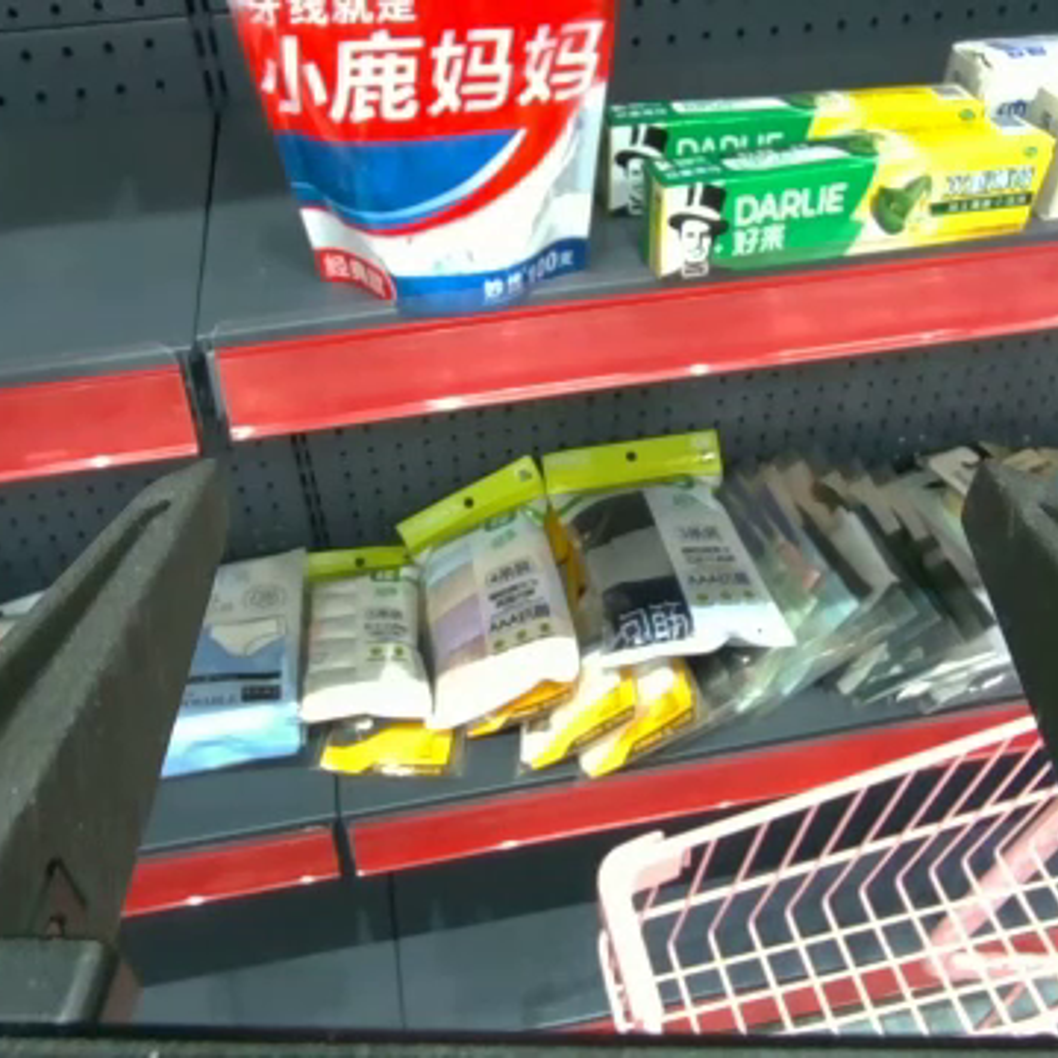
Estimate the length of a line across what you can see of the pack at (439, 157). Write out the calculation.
Actual size ≈ 13.1 cm
Edge pixels: (280, 157), (598, 157)
Apparent size = 598 − 280 = 318 px
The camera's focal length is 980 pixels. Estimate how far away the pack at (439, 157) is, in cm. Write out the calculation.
Depth = focal length × actual size ÷ apparent size = 980 × 13.1 ÷ 318 = 40.4 cm
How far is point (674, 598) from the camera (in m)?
0.75
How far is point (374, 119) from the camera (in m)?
0.38
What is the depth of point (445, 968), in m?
1.04
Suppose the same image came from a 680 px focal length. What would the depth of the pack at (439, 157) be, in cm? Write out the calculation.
Depth = focal length × actual size ÷ apparent size = 680 × 13.1 ÷ 318 = 28.0 cm
